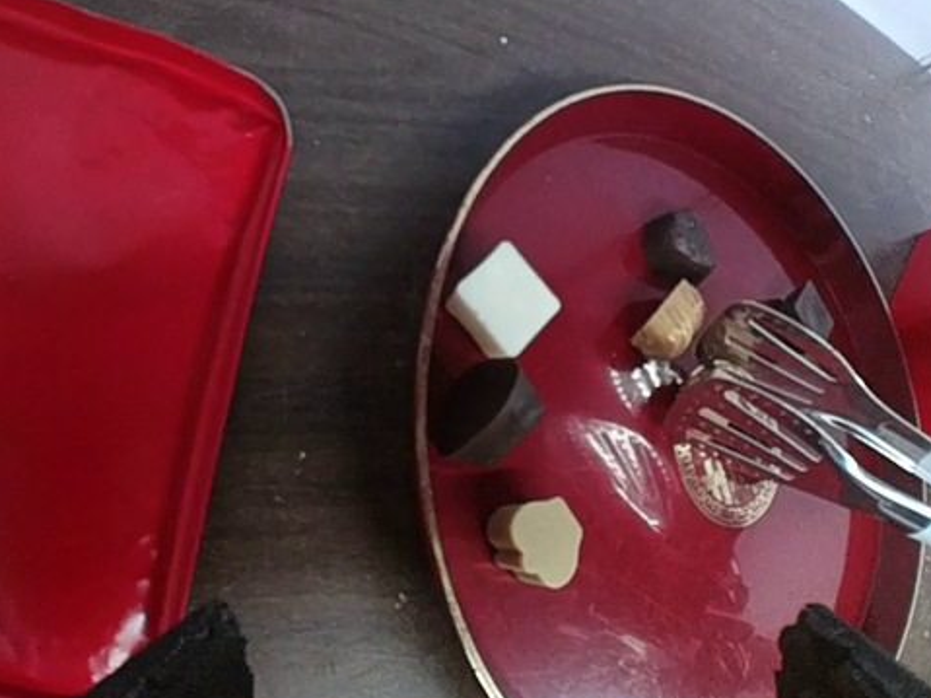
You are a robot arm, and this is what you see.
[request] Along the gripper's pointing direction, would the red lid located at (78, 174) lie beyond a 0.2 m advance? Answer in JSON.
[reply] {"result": false}
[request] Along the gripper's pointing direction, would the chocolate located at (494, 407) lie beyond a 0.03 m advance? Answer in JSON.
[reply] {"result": true}
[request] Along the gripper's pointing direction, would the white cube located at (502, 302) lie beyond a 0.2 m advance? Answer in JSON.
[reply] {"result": false}
